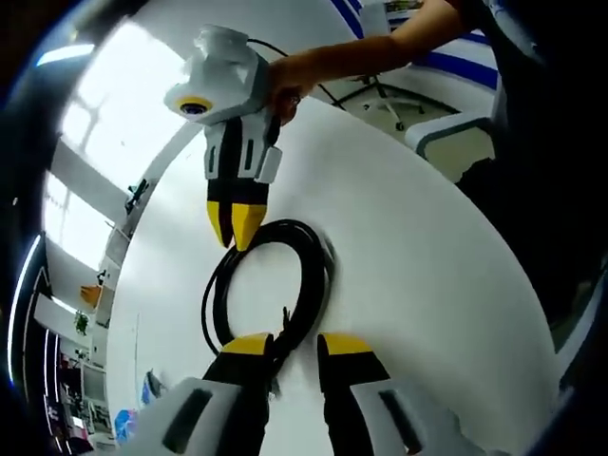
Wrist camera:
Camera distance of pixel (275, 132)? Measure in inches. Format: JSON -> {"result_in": 6.2}
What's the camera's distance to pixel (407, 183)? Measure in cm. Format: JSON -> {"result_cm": 14.8}
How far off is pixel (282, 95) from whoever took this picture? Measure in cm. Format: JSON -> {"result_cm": 16.0}
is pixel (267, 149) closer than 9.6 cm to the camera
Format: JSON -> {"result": false}
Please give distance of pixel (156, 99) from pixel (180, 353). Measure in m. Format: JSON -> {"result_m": 2.415}
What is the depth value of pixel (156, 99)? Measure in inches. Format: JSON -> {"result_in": 51.1}
